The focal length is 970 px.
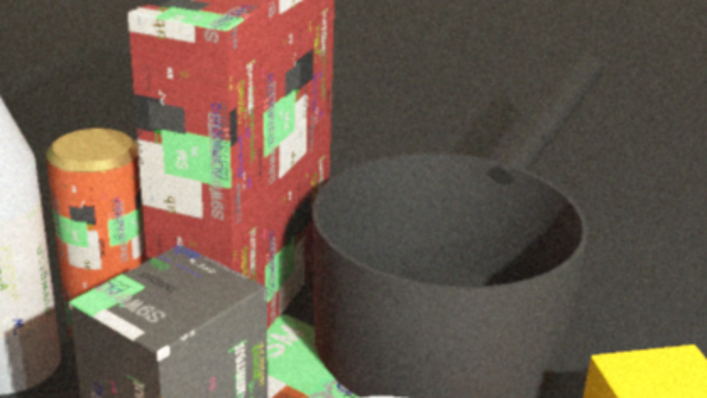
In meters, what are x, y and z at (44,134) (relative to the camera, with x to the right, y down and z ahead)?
(-0.282, -0.059, 0.897)

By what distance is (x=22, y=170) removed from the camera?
21.02 inches

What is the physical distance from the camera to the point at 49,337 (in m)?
0.591

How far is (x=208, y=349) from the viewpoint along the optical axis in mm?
466

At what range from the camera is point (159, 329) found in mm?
453

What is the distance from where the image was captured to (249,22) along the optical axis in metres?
0.524

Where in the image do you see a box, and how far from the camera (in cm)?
(237, 116), 53.4 cm

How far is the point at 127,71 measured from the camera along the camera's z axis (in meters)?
1.040

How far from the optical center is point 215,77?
0.516 metres

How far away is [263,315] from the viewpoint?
1.617ft

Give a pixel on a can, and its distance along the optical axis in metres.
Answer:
(95, 209), 0.568 metres

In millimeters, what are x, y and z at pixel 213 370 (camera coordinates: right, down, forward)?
(-68, 83, 475)

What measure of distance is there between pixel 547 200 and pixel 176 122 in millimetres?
253
